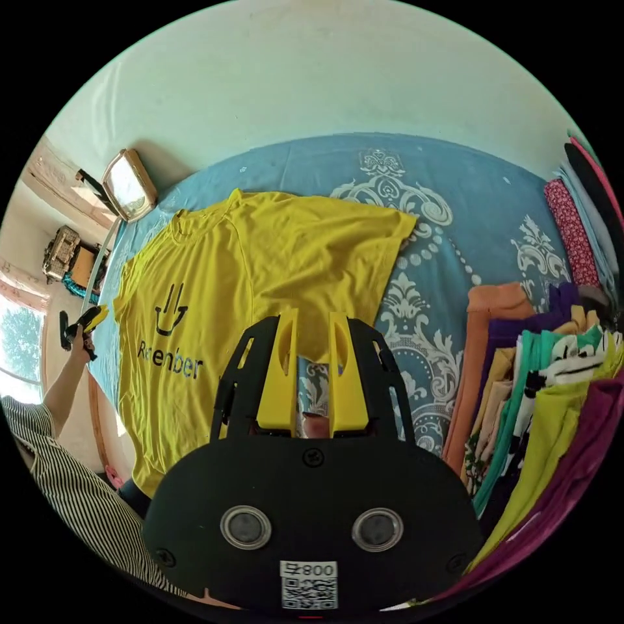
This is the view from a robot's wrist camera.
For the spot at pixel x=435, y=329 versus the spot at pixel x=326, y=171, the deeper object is the spot at pixel x=326, y=171.
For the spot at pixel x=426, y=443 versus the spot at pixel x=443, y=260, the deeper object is the spot at pixel x=443, y=260.
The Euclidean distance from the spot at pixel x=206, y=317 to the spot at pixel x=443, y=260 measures 49.3 cm.
